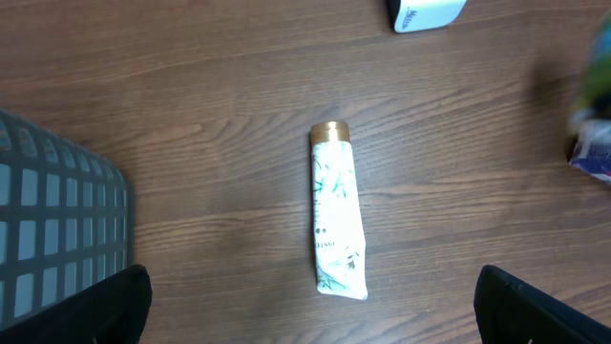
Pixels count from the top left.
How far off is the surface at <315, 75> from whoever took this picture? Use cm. ~42.3 cm
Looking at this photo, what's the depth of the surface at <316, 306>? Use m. ~0.384 m
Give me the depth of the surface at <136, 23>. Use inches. ~16.8 in
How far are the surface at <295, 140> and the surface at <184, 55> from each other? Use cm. ~19.3 cm
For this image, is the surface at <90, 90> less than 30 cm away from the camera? no
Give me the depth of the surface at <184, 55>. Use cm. ~42.2 cm
